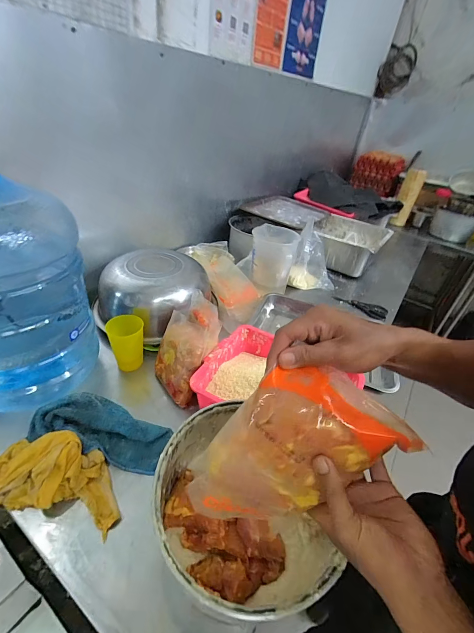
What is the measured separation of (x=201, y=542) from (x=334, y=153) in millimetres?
2422

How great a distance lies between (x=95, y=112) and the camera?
0.740 meters

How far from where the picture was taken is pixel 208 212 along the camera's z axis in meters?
1.131

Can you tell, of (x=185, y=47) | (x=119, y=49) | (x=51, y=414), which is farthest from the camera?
(x=185, y=47)

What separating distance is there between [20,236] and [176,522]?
0.509 m

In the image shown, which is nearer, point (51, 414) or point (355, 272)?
point (51, 414)

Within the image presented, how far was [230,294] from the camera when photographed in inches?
34.81

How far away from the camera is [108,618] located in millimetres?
375

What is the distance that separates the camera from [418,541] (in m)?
0.257

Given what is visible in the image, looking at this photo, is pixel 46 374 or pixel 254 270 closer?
pixel 46 374

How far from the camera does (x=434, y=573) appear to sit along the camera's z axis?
0.240 metres

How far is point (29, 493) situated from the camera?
0.450m

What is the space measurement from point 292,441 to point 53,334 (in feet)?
1.668

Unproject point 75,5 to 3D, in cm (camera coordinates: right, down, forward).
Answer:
(-30.9, -59.7, 57.5)

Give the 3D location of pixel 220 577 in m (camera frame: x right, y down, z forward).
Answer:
(-0.020, 0.314, 0.360)

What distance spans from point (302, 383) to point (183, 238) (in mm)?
930

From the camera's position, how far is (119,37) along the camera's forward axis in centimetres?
66.0

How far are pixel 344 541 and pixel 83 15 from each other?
947mm

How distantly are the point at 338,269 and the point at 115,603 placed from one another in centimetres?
111.7

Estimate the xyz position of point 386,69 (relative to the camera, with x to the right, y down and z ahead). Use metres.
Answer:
(0.930, -1.534, 1.861)

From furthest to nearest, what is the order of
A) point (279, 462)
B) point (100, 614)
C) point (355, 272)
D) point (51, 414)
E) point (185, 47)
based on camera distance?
point (355, 272) → point (185, 47) → point (51, 414) → point (100, 614) → point (279, 462)

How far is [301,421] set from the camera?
274mm

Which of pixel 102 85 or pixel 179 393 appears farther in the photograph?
pixel 102 85
